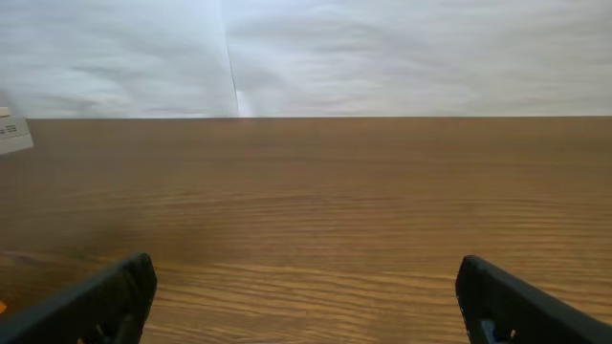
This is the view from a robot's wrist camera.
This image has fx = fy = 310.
Input: Distance, the spot at <362, 320> to the spot at <358, 143>? Answer in cm. No need to be exact. Just the number.
Output: 32
Input: how far apart the spot at <120, 215> and the spot at <406, 117>
Answer in cm. No need to be exact. Just the number.
Output: 52
Input: How far are the spot at <546, 59> and the spot at <395, 105> from each other? Answer in cm. No need to be exact. Just the number.
Output: 26
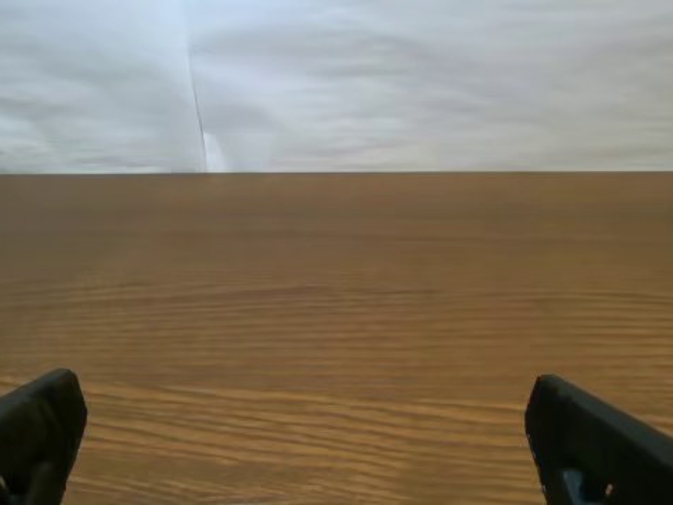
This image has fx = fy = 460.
Input: Distance, the spot at <314, 58> to the spot at <463, 69>? Answer in cm. No need to be exact. Just the number.
Output: 18
Input: how far apart the spot at <518, 86> and the spot at <49, 44>
Answer in cm. No need to be exact. Just the number.
Output: 59
Input: How far are the spot at <539, 160> and the spot at <376, 197> from each other? Answer in cm. No need to be exact. Just the number.
Output: 22
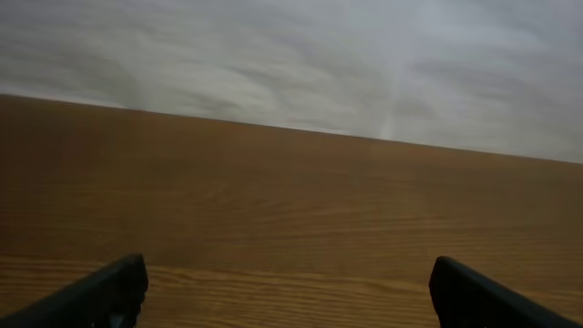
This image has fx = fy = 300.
Input: Distance, the spot at <175, 251> to the spot at <385, 18>? Answer in cm. No need to be exact. Just the number.
Output: 53
Input: how far apart the spot at <206, 187> and the spot at <111, 191>
Answer in cm. No need to be exact. Just the number.
Output: 12
Input: How far are the spot at <311, 206> and the spot at <529, 88> from each other? Answer in cm. No need to be exact. Just the number.
Output: 56
